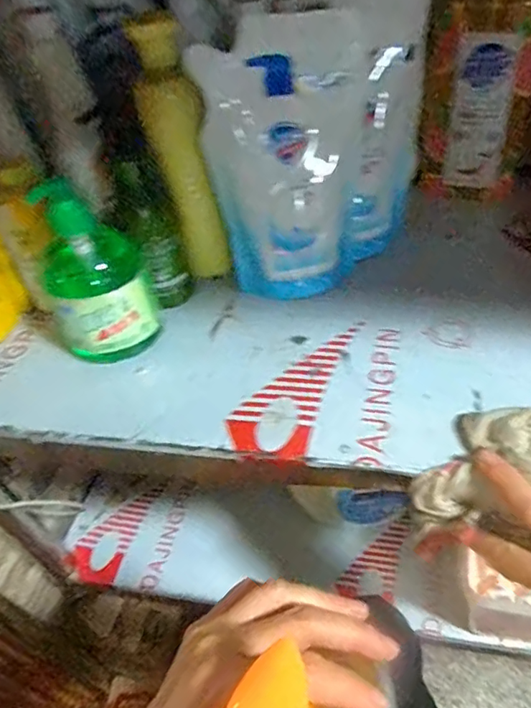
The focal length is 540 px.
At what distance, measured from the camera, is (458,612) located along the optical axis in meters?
0.585

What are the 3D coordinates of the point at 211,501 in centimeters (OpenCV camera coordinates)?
(-7.2, 20.3, 73.5)

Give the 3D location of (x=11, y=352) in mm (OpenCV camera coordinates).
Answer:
(-233, 1, 535)

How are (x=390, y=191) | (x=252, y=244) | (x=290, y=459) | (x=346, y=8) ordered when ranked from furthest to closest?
(x=390, y=191) > (x=252, y=244) > (x=346, y=8) > (x=290, y=459)

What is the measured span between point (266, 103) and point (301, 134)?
3.8cm

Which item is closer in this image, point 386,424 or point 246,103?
point 386,424

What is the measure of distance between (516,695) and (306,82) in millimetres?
842

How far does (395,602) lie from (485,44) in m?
0.589

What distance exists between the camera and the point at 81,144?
1.633ft

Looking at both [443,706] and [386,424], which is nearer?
[386,424]

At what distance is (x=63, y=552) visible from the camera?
69.1 cm

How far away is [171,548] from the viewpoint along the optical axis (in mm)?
701

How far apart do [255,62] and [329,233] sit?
148 mm

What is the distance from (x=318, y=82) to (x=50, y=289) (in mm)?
276

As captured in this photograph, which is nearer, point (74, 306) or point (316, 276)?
point (74, 306)

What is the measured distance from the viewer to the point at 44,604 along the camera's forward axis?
70.5 cm

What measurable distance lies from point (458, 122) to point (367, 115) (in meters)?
0.150

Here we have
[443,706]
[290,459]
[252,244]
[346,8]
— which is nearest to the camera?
[290,459]

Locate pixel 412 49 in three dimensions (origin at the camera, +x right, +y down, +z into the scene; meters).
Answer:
(0.129, -0.260, 0.487)

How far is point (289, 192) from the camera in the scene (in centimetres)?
48.6

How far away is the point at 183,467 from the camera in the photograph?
0.769 metres

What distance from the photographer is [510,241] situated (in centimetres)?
59.3

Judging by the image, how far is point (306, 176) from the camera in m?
0.485
